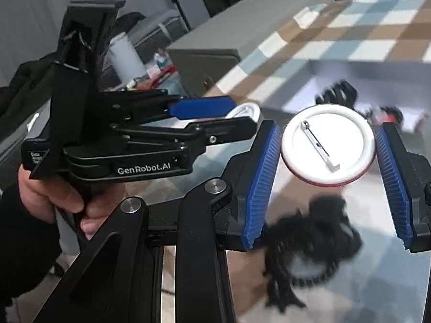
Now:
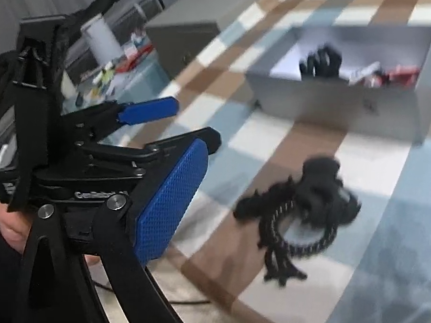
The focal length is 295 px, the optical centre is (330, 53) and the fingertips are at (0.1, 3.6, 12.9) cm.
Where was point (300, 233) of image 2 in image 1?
[303, 265]
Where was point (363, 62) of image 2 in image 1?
[377, 100]
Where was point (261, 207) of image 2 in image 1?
[269, 238]
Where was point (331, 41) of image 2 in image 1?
[347, 78]
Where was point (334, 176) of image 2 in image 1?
[340, 212]
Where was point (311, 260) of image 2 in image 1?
[313, 291]
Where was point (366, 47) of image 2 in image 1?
[380, 84]
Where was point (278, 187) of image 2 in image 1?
[285, 220]
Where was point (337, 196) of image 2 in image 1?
[339, 231]
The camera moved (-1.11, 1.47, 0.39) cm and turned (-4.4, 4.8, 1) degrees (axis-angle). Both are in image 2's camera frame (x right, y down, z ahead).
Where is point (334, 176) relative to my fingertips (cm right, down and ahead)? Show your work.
In image 1: (340, 212)
Lens distortion: too large to triangulate
Estimated depth ≈ 20.9 cm
Right of the camera ≈ 0.3 cm
Down from the camera ≈ 9.3 cm
From the fingertips = (right, down, depth) - fingertips = (0.3, 9.3, 20.9) - (0.1, 3.6, 12.9) = (0.2, 5.7, 8.0) cm
Would closing now pinch that exact spot? no
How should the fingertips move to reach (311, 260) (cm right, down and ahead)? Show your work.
In image 1: (313, 291)
Lens distortion: noticeable, but triangulation still works here
Corrected for the turn = (313, 291) rotated by (4.4, -4.8, -1) degrees = (293, 258)
Disparity in x = 293 - 311 = -18 px
Pixels from centre = 293 - 330 = -37 px
Depth = (focal length * move right - pixels from centre * move ahead) / disparity = (295 * (-1.11) - (-37) * 0.39) / (-18) = (-327.45 - (-14.43)) / (-18) = -313.02 / (-18) = 17.4 cm
Right of the camera ≈ -1.3 cm
Down from the camera ≈ 14.9 cm
From the fingertips = (right, down, depth) - fingertips = (-1.3, 14.9, 17.4) - (0.1, 3.6, 12.9) = (-1.4, 11.3, 4.5) cm
Would closing now pinch that exact spot? no
